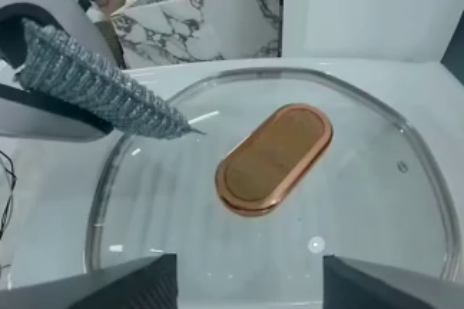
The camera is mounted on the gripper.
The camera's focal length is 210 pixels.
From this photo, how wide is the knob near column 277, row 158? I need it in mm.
roughly 34 mm
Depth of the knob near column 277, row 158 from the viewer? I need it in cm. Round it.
Close to 11 cm.
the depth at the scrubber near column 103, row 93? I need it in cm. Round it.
Depth: 8 cm.
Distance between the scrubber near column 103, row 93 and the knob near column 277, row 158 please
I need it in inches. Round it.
My estimate is 3 in.
